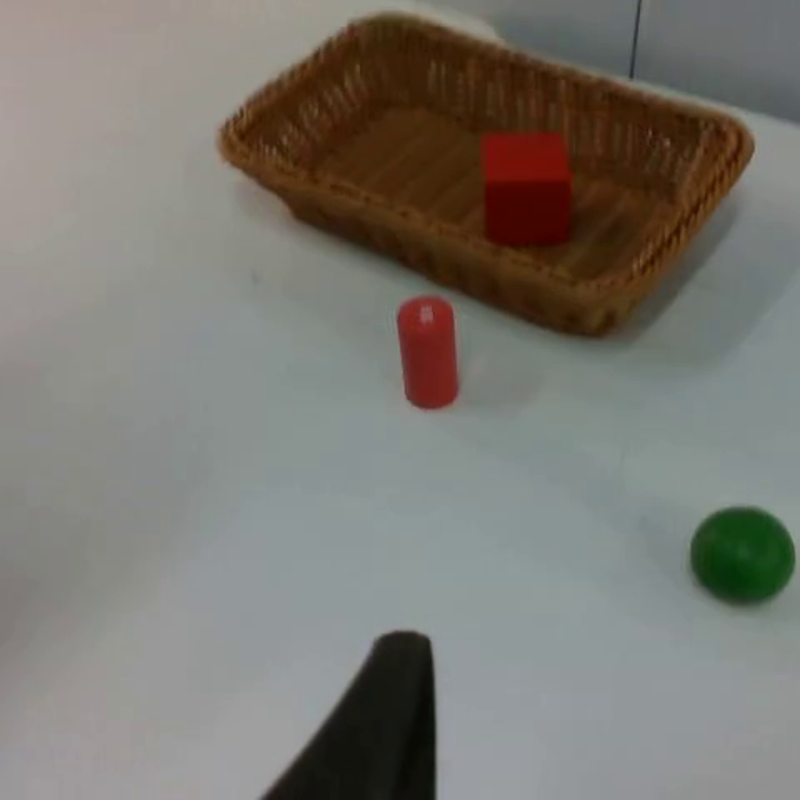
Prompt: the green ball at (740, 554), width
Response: Roughly 4.4 centimeters.

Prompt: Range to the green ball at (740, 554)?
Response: Roughly 43.7 centimeters.

